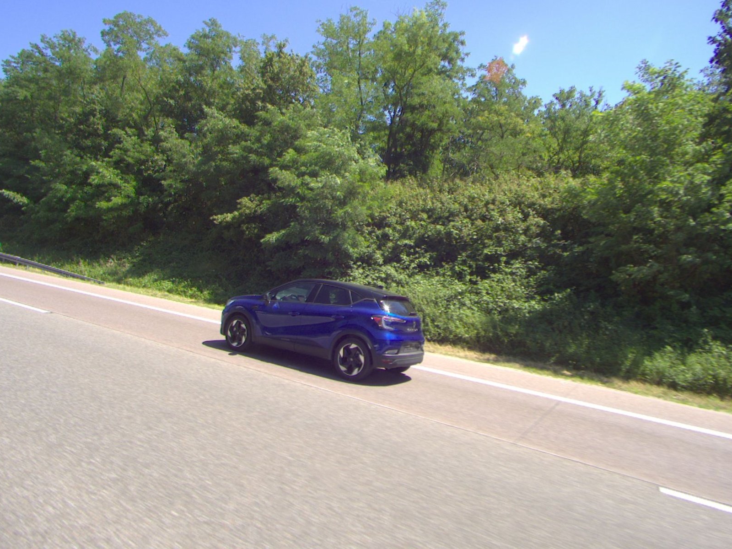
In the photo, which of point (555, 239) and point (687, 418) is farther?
point (555, 239)

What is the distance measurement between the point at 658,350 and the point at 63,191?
35602 mm

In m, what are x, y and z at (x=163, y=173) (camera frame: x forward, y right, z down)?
(28.48, -12.74, -6.09)

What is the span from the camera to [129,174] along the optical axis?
1208 inches

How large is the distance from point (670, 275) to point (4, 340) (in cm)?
1663

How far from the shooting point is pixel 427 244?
2124cm

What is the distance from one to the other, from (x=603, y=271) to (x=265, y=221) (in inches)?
647

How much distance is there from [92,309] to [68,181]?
2622 cm

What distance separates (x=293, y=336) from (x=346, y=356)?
1.20m

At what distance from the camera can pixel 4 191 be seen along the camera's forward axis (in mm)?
35463

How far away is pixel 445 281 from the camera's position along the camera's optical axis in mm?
18460

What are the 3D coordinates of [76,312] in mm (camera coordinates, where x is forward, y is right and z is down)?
(11311, -7276, 916)

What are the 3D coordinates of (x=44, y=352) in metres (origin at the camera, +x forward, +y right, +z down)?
(6.51, -4.66, 1.09)

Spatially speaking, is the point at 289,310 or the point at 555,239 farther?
the point at 555,239

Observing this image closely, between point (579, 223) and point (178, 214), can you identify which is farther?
point (178, 214)

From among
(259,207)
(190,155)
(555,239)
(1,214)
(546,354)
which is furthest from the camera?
(1,214)

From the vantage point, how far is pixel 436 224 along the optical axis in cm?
2151

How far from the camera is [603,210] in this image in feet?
46.8

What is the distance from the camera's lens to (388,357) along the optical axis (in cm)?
701

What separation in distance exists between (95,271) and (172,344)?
2211 cm

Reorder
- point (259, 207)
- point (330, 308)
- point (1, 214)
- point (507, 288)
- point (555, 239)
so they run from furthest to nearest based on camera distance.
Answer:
point (1, 214) > point (259, 207) > point (555, 239) > point (507, 288) > point (330, 308)

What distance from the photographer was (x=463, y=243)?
19.5 metres

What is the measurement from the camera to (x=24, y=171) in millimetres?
39905
